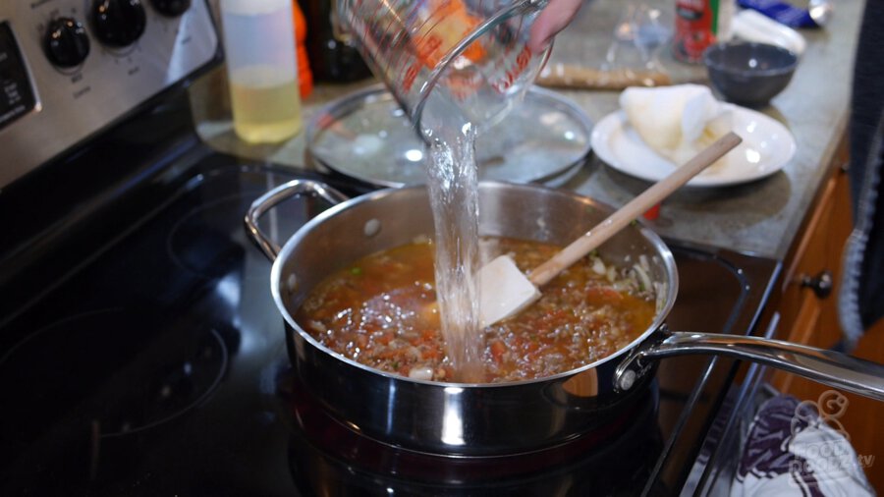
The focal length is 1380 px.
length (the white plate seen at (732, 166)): 0.21 m.
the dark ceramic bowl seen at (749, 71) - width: 0.10 m.
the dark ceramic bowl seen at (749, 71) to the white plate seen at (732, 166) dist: 0.19 m.
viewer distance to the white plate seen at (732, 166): 1.40 m.
